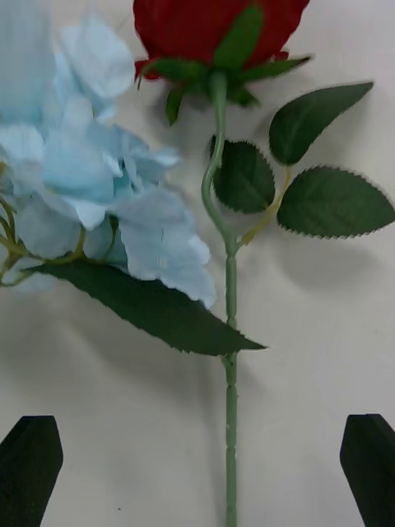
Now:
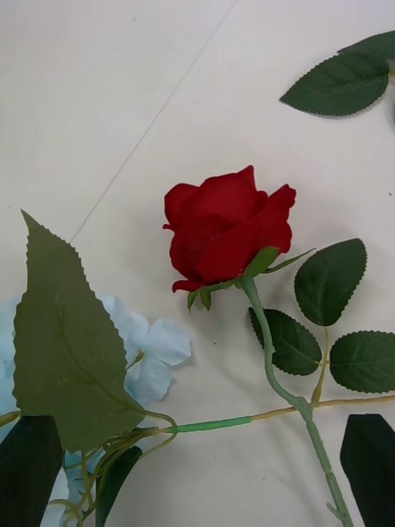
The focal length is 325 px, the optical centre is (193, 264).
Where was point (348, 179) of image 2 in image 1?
out of view
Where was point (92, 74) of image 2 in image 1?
out of view
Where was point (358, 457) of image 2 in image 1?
on the gripper
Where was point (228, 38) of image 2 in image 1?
out of view
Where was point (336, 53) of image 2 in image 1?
out of view
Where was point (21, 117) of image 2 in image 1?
out of view
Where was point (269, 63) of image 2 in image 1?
out of view
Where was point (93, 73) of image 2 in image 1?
out of view
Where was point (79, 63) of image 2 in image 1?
out of view
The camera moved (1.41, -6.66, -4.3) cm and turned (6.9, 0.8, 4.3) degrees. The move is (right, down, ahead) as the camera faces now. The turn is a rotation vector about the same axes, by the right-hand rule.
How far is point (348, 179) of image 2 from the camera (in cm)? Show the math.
Same point in image 1: out of view, so can't triangulate
Estimated depth ≈ 23.2 cm
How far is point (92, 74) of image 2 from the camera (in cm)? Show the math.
Same point in image 1: out of view, so can't triangulate
Estimated depth ≈ 29.0 cm
